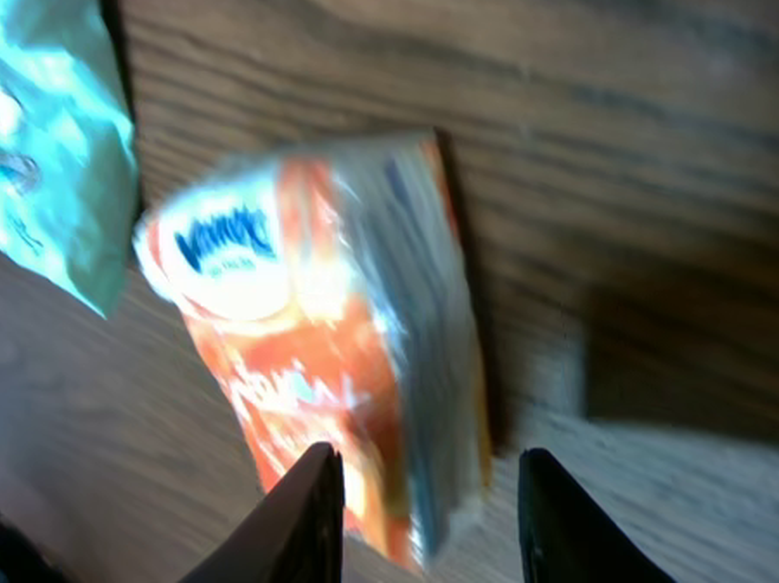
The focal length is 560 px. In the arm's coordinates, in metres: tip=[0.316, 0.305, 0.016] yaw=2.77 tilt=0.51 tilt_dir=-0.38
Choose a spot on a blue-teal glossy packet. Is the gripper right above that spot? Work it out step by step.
Blue-teal glossy packet: pixel (12, 121)
Spot straight below the gripper: (450, 466)
Offset right in the picture: about -0.115 m
Offset up in the picture: about 0.049 m
Picture right, in the arm's axes = (cos(yaw), sin(yaw)) = (cos(2.77), sin(2.77)) = (-0.932, 0.363)
Picture up, in the arm's axes = (-sin(yaw), cos(yaw)) = (-0.363, -0.932)
Move = offset right * picture right + offset up * picture up = -0.115 * (-0.932, 0.363) + 0.049 * (-0.363, -0.932) = (0.089, -0.087) m
Target = tip + move = (0.316, 0.305) + (0.089, -0.087) = (0.405, 0.218) m
Distance to move = sqrt(0.089^2 + (-0.087)^2) = 0.124 m
Lined up (within 0.02 m)? 0.124 >= 0.02, so no
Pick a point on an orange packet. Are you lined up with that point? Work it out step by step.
Orange packet: pixel (302, 251)
Spot straight below the gripper: (450, 466)
Offset right in the picture: about -0.021 m
Offset up in the picture: about 0.039 m
Picture right, in the arm's axes = (cos(yaw), sin(yaw)) = (cos(2.77), sin(2.77)) = (-0.932, 0.363)
Picture up, in the arm's axes = (-sin(yaw), cos(yaw)) = (-0.363, -0.932)
Move = offset right * picture right + offset up * picture up = -0.021 * (-0.932, 0.363) + 0.039 * (-0.363, -0.932) = (0.005, -0.044) m
Target = tip + move = (0.316, 0.305) + (0.005, -0.044) = (0.321, 0.261) m
Distance to move = sqrt(0.005^2 + (-0.044)^2) = 0.044 m
Lined up (within 0.02 m)? 0.044 >= 0.02, so no
